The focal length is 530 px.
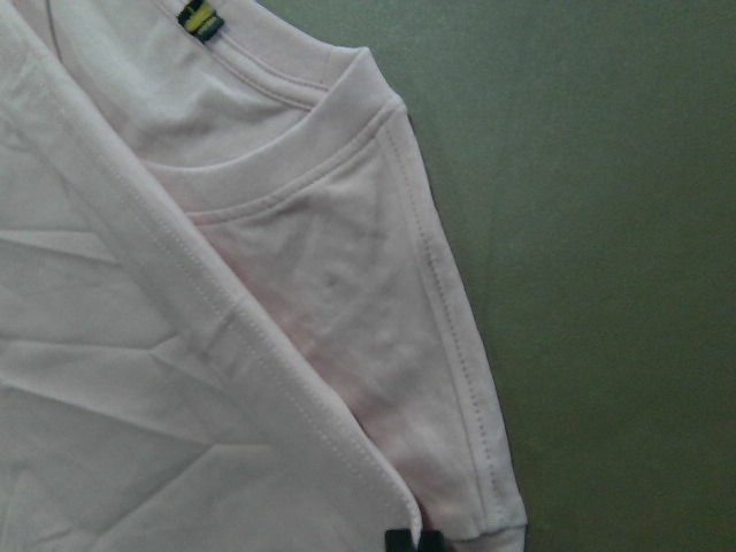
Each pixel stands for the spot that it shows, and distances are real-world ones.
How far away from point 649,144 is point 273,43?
5.02 inches

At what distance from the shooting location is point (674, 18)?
6.14 inches

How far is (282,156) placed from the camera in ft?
0.598

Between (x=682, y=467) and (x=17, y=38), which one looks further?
(x=17, y=38)

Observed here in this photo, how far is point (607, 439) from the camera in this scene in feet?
0.503

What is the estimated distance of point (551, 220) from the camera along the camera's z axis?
16.1 centimetres

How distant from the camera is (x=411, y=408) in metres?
0.167

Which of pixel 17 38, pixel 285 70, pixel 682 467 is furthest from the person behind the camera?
pixel 17 38

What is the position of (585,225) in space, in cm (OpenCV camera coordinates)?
(6.4, -1.4, 15.8)

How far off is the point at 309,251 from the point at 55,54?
0.444 feet

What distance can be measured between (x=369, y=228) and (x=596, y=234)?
0.069m

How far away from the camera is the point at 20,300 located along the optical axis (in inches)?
8.11

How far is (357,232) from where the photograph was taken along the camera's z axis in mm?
175

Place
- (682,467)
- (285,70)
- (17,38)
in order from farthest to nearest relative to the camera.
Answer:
(17,38), (285,70), (682,467)

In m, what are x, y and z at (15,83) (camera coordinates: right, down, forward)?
(-0.141, -0.076, 0.211)

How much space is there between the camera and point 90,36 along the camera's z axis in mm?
207

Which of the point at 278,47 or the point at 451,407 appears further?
the point at 278,47

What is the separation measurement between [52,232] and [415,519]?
0.168 metres

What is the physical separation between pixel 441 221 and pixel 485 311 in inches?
1.24

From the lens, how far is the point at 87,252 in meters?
0.200

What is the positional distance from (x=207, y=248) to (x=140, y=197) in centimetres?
3.3

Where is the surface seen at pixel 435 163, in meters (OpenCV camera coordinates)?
(0.021, -0.036, 0.171)
